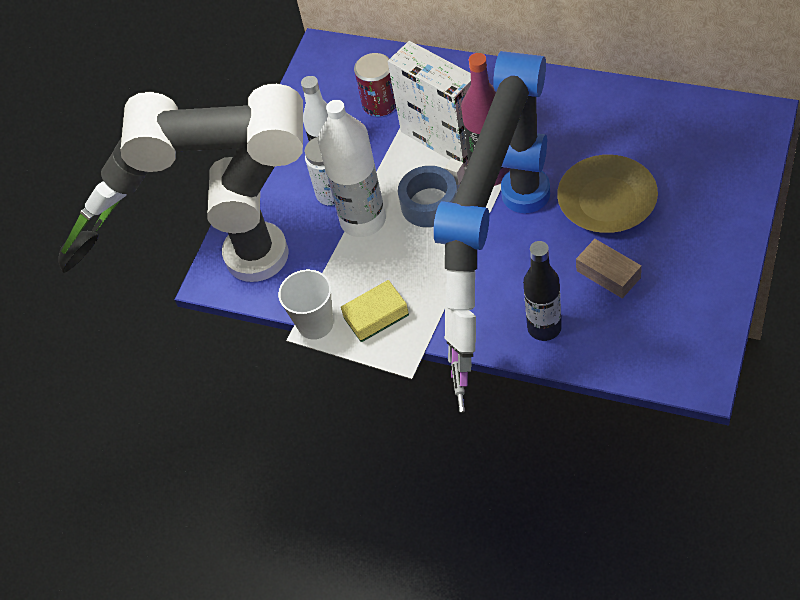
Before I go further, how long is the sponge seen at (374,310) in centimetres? roughly 10 cm
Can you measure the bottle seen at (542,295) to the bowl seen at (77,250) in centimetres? roughly 88 cm
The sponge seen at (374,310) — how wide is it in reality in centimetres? roughly 7 cm
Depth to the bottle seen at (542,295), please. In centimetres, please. roughly 216 cm
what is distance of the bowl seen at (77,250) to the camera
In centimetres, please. roughly 244 cm
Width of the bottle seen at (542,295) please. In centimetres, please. roughly 6 cm
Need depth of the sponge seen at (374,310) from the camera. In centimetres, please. roughly 231 cm
